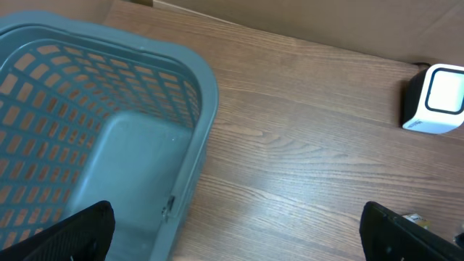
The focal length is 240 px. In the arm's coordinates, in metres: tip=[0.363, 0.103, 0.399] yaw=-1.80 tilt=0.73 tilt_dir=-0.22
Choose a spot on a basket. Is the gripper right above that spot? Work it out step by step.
Basket: at (109, 90)
Spot straight below the gripper: (232, 201)
Offset right in the picture ≈ -0.226 m
Offset up in the picture ≈ 0.189 m
Picture right, in the arm's axes = (cos(yaw), sin(yaw)) = (cos(-1.80), sin(-1.80)) = (-0.227, -0.974)
Picture up, in the arm's axes = (-sin(yaw), cos(yaw)) = (0.974, -0.227)
Move = offset right × picture right + offset up × picture up = -0.226 × (-0.227, -0.974) + 0.189 × (0.974, -0.227) = (0.235, 0.177) m
Goal = tip + move = (0.363, 0.103) + (0.235, 0.177) = (0.598, 0.280) m
Length of the move = √(0.235² + 0.177²) = 0.294 m
Lined up (within 0.02 m)? 0.294 ≥ 0.02, so no
